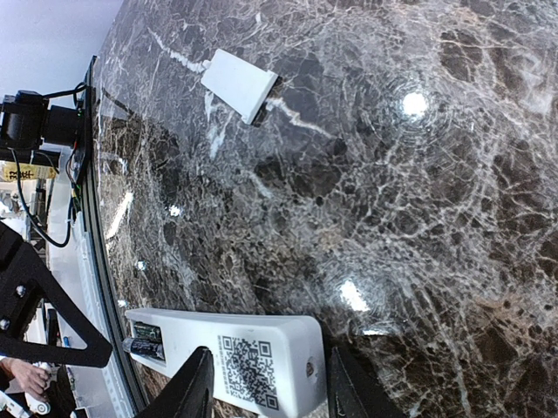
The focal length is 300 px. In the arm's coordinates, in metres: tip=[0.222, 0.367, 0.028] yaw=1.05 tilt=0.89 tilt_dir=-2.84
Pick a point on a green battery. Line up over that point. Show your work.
Green battery: at (146, 331)
Spot straight below the gripper: (272, 361)
Gap right in the image: about -0.100 m
Gap up in the image: about -0.013 m (measured in the arm's xy plane; from this camera angle, the point appears above the landing spot)
Image right, in the arm's axes = (cos(yaw), sin(yaw)) = (cos(1.05), sin(1.05)) = (0.498, 0.867)
Image up, in the arm's axes = (-sin(yaw), cos(yaw)) = (-0.867, 0.498)
Move = gap right * image right + gap up * image up = -0.100 * (0.498, 0.867) + (-0.013) * (-0.867, 0.498) = (-0.039, -0.093) m
New position = tip + move = (0.222, 0.367) + (-0.039, -0.093) = (0.183, 0.274) m
Length of the move = sqrt((-0.039)^2 + (-0.093)^2) = 0.101 m
Lined up before the move (within 0.02 m)? 0.101 >= 0.02, so no
